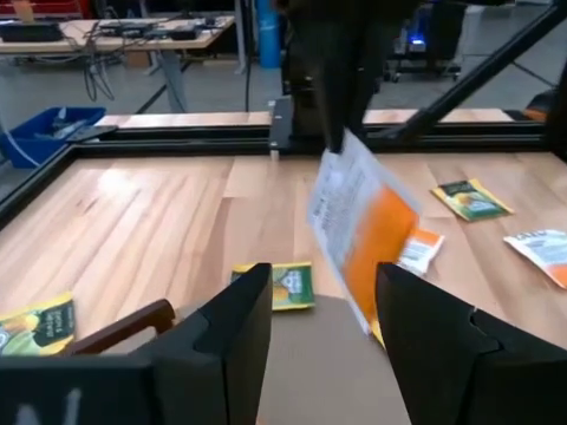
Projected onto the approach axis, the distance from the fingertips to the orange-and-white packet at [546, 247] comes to 9.9in.
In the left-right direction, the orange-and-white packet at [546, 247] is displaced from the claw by 9.7in to the right.
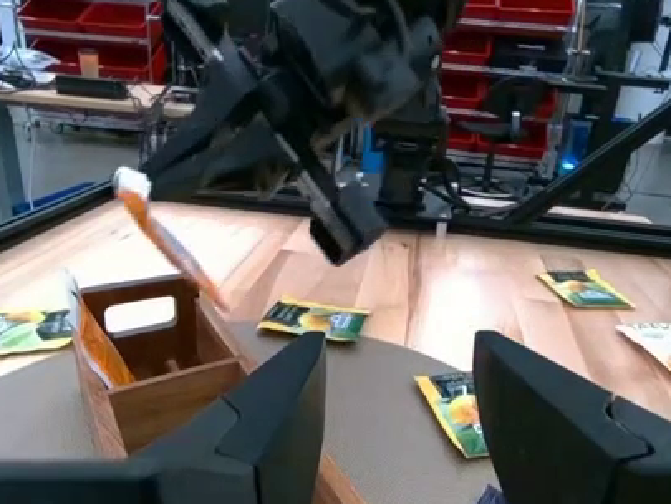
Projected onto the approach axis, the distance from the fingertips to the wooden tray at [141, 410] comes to 4.7in.
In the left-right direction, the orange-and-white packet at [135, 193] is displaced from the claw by 4.4in to the left.
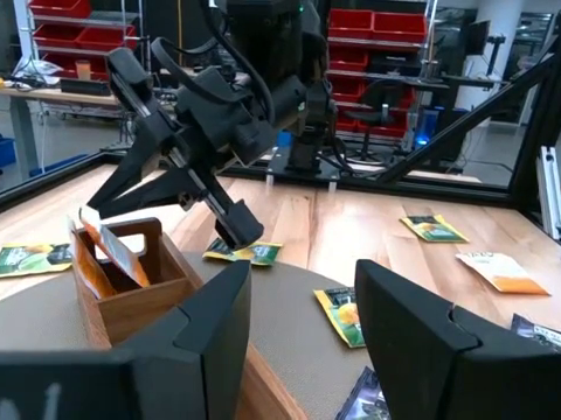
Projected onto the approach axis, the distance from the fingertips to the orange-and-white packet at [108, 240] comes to 5.5in.
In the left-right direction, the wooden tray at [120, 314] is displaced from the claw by 4.4in to the left.
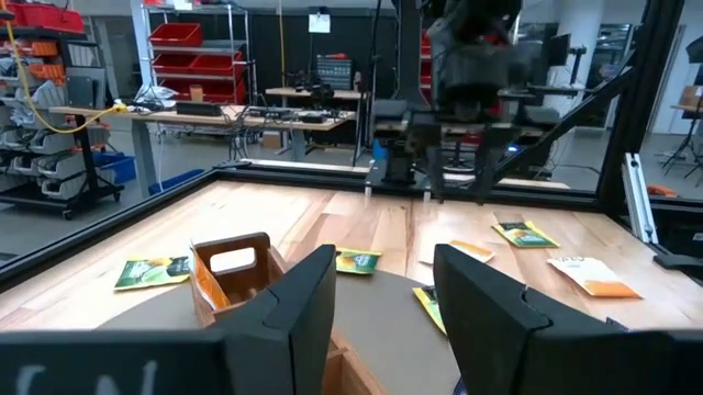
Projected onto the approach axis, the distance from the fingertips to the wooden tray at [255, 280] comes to 7.8in.
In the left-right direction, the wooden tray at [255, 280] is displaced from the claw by 4.2in to the left.
